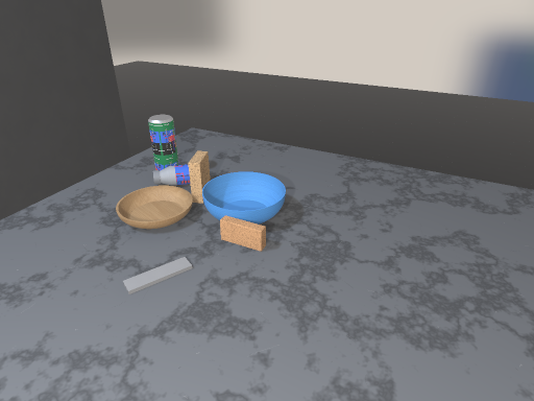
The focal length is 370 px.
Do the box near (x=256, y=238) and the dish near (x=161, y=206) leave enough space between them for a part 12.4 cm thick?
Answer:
No
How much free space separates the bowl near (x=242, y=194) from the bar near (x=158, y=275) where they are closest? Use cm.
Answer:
About 9.5 cm
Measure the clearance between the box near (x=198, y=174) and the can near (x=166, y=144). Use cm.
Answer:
About 8.9 cm
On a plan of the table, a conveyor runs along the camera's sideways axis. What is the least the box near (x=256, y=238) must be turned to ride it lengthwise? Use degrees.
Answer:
About 26 degrees
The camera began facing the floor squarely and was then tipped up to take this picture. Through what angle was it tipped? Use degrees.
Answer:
About 60 degrees
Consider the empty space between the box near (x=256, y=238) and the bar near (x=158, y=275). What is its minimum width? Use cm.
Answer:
About 7.5 cm
